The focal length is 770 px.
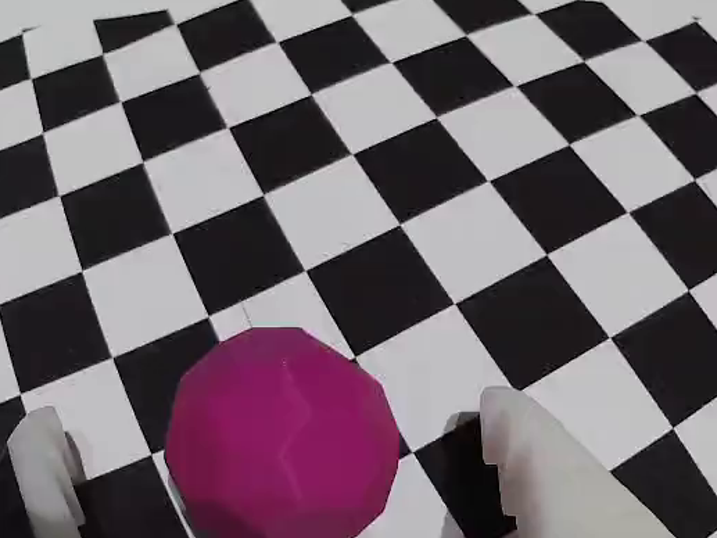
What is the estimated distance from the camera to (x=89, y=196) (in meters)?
0.150

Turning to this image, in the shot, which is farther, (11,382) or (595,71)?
(595,71)

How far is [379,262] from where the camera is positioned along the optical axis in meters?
0.140

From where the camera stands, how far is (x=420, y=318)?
0.439 ft

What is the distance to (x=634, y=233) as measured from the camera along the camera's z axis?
0.459 ft

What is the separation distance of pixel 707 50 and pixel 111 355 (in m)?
0.154

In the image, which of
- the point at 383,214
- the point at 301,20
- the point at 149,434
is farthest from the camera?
the point at 301,20

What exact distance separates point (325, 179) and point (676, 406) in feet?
0.263

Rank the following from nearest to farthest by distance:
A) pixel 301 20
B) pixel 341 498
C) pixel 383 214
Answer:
pixel 341 498 < pixel 383 214 < pixel 301 20

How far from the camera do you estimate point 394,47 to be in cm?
17.0

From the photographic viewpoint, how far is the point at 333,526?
9.5cm

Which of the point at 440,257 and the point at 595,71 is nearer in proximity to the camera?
the point at 440,257

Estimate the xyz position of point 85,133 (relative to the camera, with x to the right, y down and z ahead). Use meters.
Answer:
(-0.062, -0.031, 0.159)

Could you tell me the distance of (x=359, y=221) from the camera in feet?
0.477

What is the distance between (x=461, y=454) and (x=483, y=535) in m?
0.015

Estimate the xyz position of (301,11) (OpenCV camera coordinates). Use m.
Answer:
(-0.015, -0.063, 0.178)

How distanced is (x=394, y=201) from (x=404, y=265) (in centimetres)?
1.5

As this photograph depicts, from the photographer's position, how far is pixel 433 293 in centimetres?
13.6

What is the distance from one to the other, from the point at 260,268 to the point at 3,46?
10.4cm

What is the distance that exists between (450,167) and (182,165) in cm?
5.5

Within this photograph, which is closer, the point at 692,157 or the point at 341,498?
the point at 341,498

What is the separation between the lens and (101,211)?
5.82 inches

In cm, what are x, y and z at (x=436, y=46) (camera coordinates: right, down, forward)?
(1.7, -5.2, 16.9)
